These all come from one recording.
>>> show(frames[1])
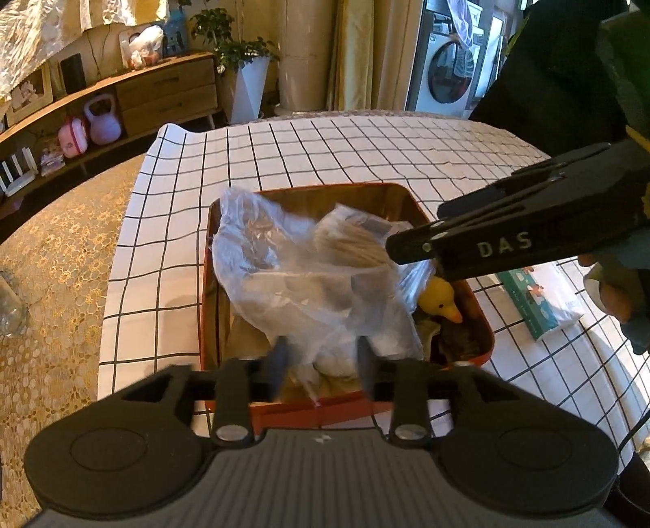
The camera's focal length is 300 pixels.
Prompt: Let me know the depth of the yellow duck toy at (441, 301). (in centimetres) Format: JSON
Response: {"answer_cm": 20.9}

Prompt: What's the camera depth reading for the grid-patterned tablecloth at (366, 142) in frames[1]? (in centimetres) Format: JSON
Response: {"answer_cm": 46.7}

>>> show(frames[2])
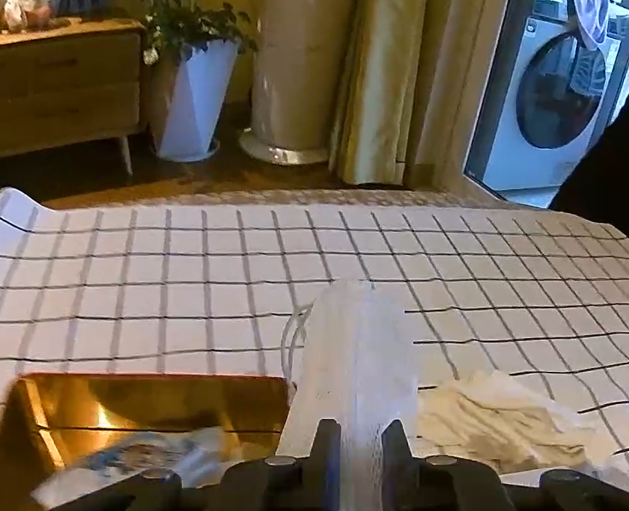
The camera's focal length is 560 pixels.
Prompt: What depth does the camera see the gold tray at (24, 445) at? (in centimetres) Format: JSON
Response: {"answer_cm": 30.4}

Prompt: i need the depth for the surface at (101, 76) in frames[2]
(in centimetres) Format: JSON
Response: {"answer_cm": 148.6}

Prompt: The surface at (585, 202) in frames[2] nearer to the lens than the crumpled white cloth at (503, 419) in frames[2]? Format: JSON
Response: {"answer": false}

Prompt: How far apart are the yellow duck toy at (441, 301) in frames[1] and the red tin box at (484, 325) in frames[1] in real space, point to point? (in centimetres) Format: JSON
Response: {"answer_cm": 3.8}

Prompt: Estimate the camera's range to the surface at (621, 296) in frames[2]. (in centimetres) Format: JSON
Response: {"answer_cm": 56.9}

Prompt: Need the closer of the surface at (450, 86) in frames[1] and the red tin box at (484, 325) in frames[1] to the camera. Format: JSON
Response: {"answer": "red tin box at (484, 325) in frames[1]"}

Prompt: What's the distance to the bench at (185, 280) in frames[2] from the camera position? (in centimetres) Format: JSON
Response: {"answer_cm": 50.1}

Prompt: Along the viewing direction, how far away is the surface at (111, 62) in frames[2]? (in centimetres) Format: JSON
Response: {"answer_cm": 148.1}

